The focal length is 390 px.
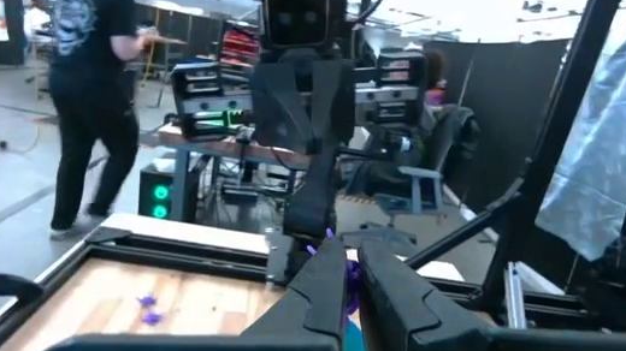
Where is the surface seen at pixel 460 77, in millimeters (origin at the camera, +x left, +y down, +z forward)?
(-1565, -1037, 4157)

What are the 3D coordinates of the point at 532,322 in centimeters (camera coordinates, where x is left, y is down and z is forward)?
(-41.6, 27.9, 71.8)

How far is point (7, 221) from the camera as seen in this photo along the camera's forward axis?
2.41 metres

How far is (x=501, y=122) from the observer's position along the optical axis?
3.43 meters

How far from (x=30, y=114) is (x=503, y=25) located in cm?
558.1

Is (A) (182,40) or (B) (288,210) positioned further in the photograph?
(A) (182,40)

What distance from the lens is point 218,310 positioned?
1.944 ft

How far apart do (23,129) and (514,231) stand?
4.87 metres

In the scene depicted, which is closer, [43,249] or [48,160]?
[43,249]

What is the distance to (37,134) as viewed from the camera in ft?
13.25

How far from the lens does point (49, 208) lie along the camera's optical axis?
266.3 centimetres

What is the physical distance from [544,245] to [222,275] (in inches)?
110.24

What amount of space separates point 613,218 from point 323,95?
2595 millimetres

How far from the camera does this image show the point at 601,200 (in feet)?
7.48

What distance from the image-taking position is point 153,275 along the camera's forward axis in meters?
0.65

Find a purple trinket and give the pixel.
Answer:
(353, 274)

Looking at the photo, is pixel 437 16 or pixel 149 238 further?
pixel 437 16

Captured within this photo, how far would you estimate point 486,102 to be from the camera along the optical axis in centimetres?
365.8
